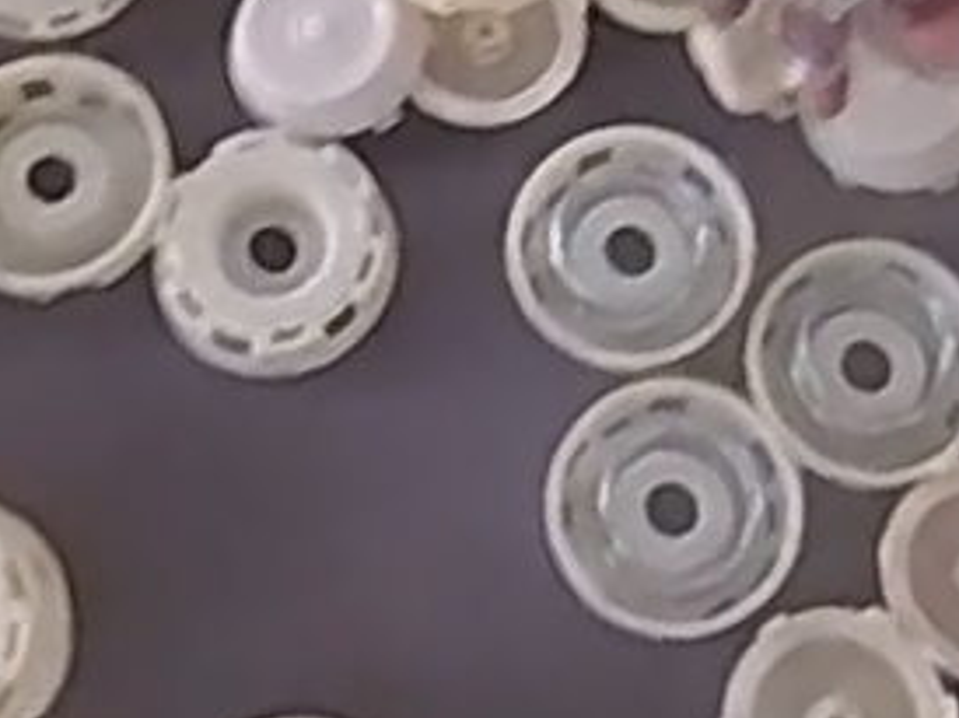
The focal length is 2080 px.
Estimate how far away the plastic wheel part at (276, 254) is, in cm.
57.4
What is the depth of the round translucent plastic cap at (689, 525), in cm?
55.6
